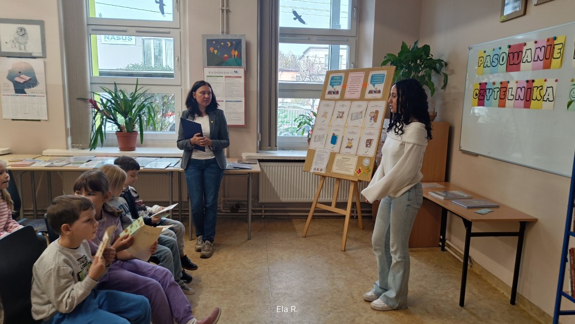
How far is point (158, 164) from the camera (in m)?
3.627
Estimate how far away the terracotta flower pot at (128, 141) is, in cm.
414.5
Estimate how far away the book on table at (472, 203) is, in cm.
280.7
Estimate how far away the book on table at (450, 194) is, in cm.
305.1
